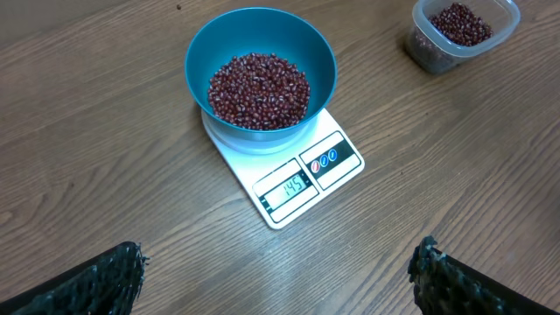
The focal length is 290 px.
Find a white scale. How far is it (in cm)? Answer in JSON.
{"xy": [290, 170], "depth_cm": 35.6}
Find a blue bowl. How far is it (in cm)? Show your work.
Pixel: (249, 30)
Endpoints: (211, 21), (310, 120)
Size in pixels = √((310 − 211)² + (120 − 21)²) = 140 px
True size ≈ 16.3 cm
Depth = focal length × true size ÷ size in pixels = 290 × 16.3 ÷ 140 = 33.8 cm
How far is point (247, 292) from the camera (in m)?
0.320
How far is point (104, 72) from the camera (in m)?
0.406
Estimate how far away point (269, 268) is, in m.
0.331
